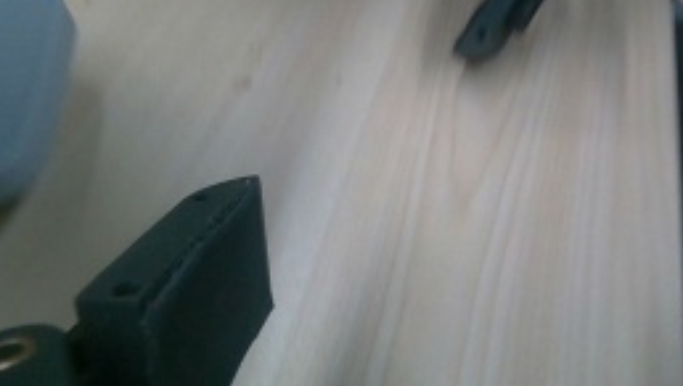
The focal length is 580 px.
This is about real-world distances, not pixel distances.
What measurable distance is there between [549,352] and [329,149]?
0.091 m

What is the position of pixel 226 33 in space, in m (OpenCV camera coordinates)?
(-0.040, -0.057, 0.211)

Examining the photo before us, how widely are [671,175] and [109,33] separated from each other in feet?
0.662

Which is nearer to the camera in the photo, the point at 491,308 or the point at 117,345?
the point at 117,345

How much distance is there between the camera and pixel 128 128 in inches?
7.40

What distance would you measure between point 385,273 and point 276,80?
7.9 cm

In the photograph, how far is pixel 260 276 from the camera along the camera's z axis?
9.4 centimetres

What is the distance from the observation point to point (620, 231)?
177mm

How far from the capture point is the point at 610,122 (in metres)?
0.200

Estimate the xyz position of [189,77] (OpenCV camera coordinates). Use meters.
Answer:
(-0.050, -0.039, 0.199)

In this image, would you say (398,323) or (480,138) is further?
(480,138)

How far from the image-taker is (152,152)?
7.24 inches

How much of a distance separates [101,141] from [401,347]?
109 mm

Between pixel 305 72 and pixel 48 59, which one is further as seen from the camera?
pixel 305 72

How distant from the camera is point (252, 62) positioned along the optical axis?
20.4cm

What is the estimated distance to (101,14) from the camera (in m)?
0.211

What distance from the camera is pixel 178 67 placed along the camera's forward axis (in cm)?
20.1

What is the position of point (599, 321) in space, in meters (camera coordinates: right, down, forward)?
(0.076, 0.038, 0.162)

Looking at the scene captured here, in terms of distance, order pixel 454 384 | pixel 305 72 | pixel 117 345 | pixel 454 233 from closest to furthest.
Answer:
1. pixel 117 345
2. pixel 454 384
3. pixel 454 233
4. pixel 305 72

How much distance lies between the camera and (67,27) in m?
0.173

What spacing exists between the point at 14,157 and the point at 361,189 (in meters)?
0.090

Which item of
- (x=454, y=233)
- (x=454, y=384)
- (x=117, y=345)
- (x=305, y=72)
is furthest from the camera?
(x=305, y=72)
